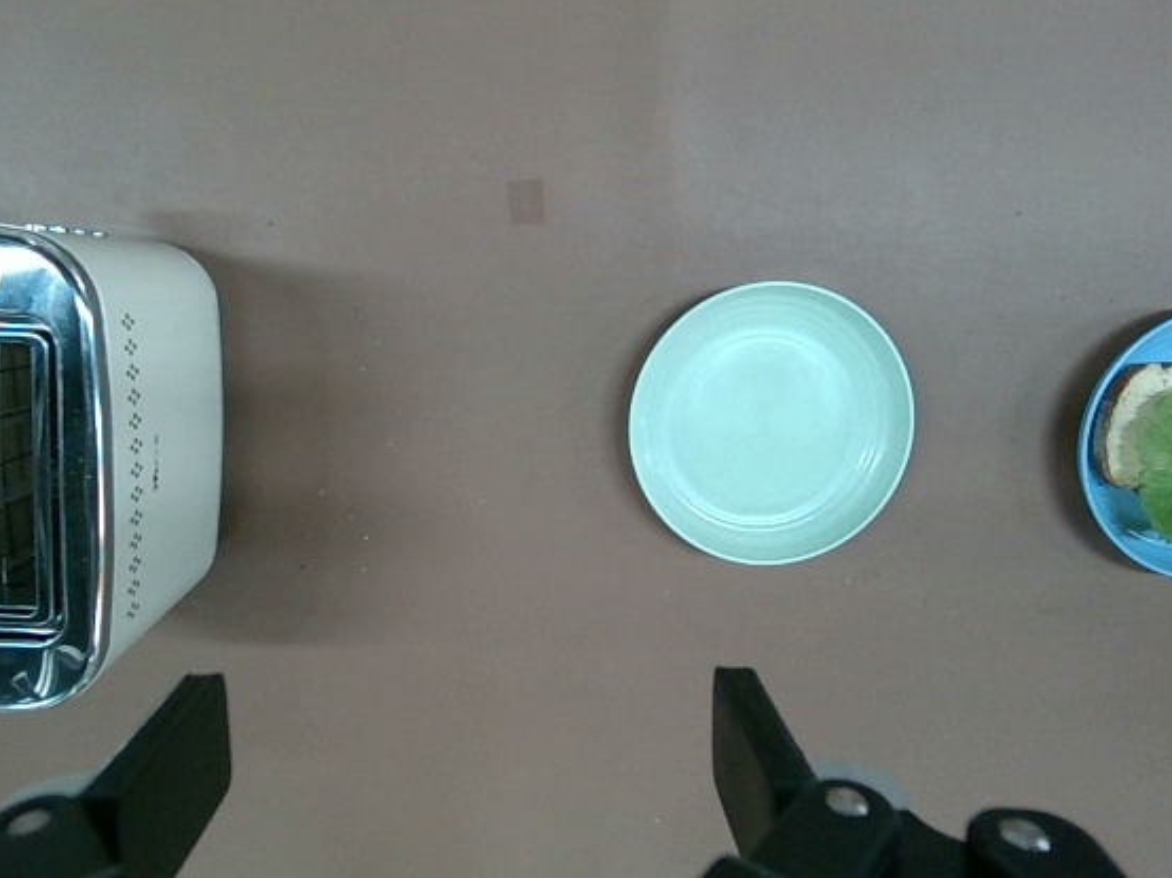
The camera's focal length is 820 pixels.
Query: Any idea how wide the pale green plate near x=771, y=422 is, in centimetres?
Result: ~20.3 centimetres
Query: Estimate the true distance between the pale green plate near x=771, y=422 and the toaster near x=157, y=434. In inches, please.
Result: ~15.7 inches
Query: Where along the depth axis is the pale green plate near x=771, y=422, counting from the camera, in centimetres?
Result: ~58.2 centimetres
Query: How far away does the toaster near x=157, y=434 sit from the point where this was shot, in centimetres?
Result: ~45.8 centimetres
